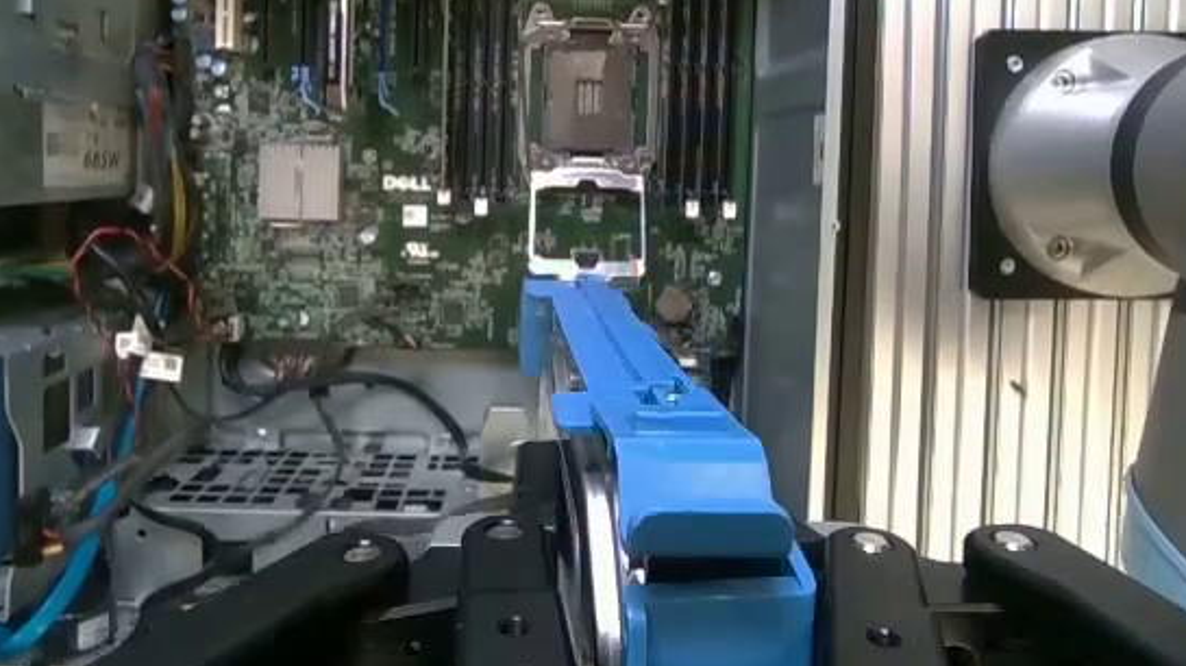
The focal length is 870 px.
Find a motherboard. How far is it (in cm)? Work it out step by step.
Pixel: (473, 40)
Opposite edges: (196, 84), (749, 84)
Apparent span = 749 - 196 = 553 px
Actual span ≈ 31.0 cm
Distance from the camera = focal length · actual span / apparent span = 870 · 31.0 / 553 = 48.8 cm
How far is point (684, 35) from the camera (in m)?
0.486
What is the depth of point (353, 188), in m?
0.487
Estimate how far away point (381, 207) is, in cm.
48.8
